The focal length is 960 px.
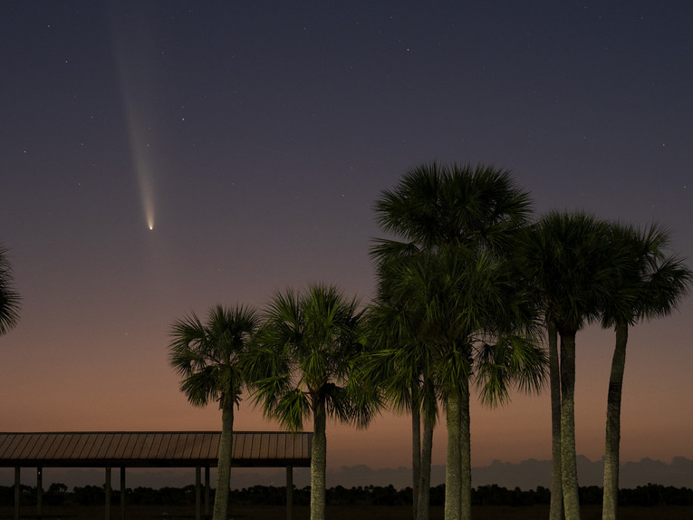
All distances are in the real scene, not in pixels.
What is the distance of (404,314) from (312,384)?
10.7 feet

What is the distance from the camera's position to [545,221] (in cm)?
3114

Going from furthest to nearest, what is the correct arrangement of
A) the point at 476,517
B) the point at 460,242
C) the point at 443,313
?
the point at 476,517 > the point at 460,242 > the point at 443,313

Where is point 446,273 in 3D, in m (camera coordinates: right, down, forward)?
(2.70, 0.36, 26.14)

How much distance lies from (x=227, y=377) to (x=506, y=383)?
39.6 feet

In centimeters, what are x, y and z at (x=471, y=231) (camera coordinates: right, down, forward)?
(423, -96, 3268)

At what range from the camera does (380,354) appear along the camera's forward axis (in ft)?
86.3

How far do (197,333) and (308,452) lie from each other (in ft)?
19.6

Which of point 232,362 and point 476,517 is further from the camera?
point 476,517

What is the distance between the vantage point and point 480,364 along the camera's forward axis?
1048 inches

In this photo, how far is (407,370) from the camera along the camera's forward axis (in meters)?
25.9

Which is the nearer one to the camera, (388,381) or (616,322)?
(388,381)

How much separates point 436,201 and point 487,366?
793cm

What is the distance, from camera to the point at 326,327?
2682cm

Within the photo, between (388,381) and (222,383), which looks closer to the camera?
(388,381)

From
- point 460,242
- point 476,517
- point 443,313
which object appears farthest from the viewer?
point 476,517

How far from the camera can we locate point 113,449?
35884 mm

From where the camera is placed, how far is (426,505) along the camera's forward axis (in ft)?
126

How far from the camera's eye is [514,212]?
1291 inches

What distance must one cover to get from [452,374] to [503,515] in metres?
55.3

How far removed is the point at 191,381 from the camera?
35.0 m

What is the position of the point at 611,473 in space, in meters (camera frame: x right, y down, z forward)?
(8.80, 7.10, 32.22)

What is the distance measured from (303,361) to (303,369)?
0.22 meters
